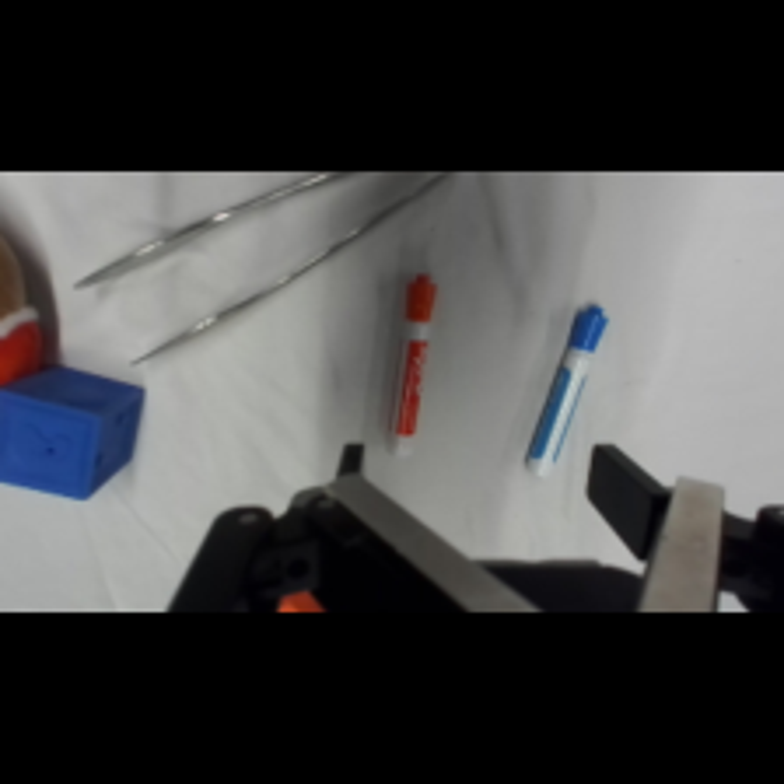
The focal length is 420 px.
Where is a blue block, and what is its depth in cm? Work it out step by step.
Pixel: (64, 432)
Opposite edges: (53, 490), (76, 373)
Apparent size = √((76 - 53)² + (490 - 373)²) = 119 px
Actual size ≈ 7.0 cm
Distance = focal length · actual size / apparent size = 420 · 7.0 / 119 = 24.7 cm
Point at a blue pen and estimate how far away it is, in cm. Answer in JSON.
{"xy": [589, 327], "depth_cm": 27.5}
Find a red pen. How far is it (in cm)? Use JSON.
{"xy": [421, 292], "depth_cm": 25.9}
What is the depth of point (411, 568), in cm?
8.0
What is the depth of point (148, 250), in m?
0.251
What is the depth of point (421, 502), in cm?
31.5
